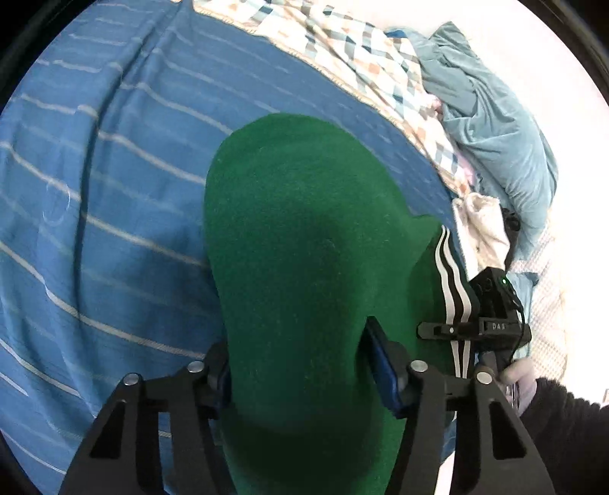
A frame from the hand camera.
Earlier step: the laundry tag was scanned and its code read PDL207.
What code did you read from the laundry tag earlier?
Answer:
PDL207
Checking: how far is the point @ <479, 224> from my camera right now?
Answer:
The depth of the point @ <479, 224> is 0.49 m.
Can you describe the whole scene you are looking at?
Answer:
A green garment with black and white striped trim lies across a blue sheet with pale stripes, with black gripper jaws on either side of its lower part. On the right, a gloved hand in a dark sleeve is by another black gripper device at the garment's edge. Checked cloth and a teal bundle of fabric are piled toward the upper right.
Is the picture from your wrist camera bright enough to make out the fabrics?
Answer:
Yes, it is well lit
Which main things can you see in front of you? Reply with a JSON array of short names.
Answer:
["green garment with striped trim", "striped sheet", "checked cloth", "teal fabric bundle", "black gripper jaws", "second black gripper device", "gloved hand"]
